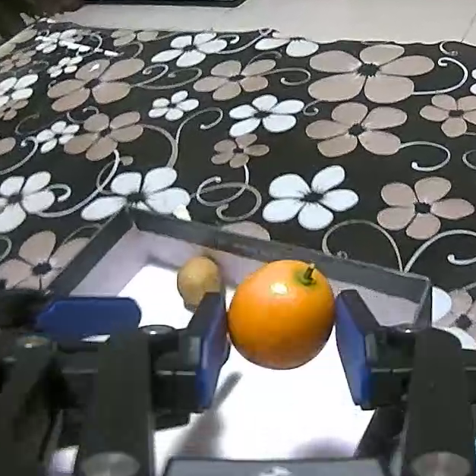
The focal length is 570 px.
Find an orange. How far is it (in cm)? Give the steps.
Location: (282, 312)
Endpoints: (281, 260), (281, 369)
Size in the image = 369 - 260 = 109 px
Real size ≈ 2.7 cm
Depth = focal length × real size / size in the image = 570 × 2.7 / 109 = 14.1 cm
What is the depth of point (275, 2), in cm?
184.7
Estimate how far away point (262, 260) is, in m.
0.27
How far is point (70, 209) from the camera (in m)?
0.38
